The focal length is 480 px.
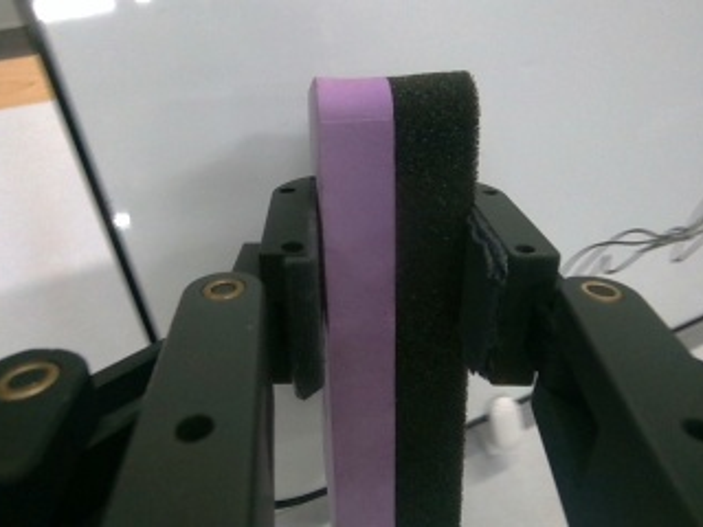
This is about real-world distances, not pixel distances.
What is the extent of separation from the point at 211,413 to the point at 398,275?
0.168 ft

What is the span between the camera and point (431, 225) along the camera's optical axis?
0.308 ft

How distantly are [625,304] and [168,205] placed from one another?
112 millimetres

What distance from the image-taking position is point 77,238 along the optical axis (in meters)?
0.260

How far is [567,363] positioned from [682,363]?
1.5cm

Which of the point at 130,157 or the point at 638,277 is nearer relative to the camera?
the point at 130,157

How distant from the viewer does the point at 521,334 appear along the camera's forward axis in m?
0.083

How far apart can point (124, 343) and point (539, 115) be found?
0.205 meters

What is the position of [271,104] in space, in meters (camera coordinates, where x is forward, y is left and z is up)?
(0.135, 0.023, 0.045)

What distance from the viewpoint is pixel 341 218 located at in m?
0.093

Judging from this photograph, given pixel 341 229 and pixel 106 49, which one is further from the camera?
pixel 106 49

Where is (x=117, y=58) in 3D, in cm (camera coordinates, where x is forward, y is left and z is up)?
(12.0, 5.9, 5.2)

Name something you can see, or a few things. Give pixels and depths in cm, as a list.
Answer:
- eraser (387,273): 9.6 cm

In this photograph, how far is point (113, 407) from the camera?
0.070 m

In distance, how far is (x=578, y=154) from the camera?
0.175m

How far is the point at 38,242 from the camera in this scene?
256 mm

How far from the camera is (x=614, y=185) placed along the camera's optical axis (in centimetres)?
18.3

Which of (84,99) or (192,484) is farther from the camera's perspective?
(84,99)
